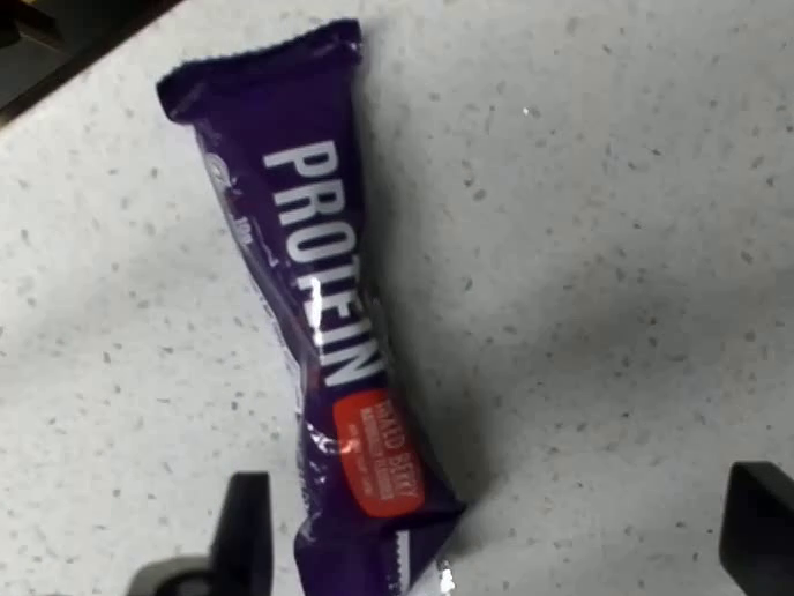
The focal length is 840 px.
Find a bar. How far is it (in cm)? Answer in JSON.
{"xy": [314, 266], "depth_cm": 19.8}
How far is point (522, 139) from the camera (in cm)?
21.9
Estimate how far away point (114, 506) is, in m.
0.243
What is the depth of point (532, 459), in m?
0.245
